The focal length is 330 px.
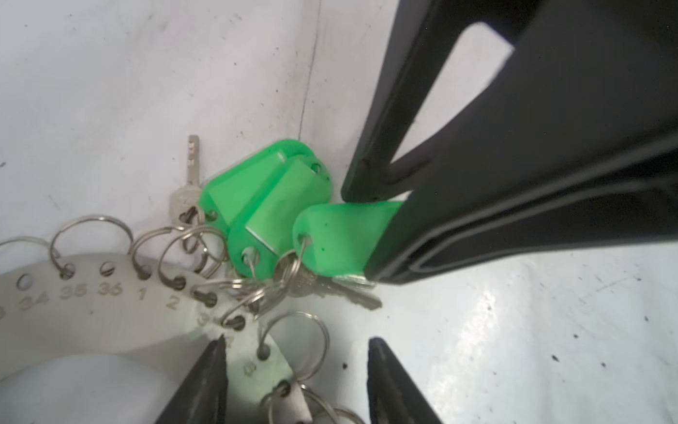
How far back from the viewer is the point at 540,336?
0.135 meters

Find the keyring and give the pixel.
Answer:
(79, 318)

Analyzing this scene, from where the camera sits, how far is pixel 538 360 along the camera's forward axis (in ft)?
0.436

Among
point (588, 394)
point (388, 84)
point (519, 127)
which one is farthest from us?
point (588, 394)

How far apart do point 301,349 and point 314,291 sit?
0.018 m

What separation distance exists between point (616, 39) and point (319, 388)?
0.109 m

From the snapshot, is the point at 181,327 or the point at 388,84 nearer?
the point at 388,84

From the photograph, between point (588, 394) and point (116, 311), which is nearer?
point (116, 311)

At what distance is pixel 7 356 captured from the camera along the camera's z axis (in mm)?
89

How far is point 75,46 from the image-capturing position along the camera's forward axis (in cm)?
11.6

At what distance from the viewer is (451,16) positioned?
65 mm

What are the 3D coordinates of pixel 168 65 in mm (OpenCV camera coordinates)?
(-72, -58, 124)

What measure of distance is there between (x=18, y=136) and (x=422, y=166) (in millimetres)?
144

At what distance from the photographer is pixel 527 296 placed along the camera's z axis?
0.138 meters

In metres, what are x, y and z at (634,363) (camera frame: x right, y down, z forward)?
(0.107, 0.051, 0.142)

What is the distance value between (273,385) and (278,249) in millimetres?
39

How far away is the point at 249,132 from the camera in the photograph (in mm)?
126

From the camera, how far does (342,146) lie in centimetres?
13.5
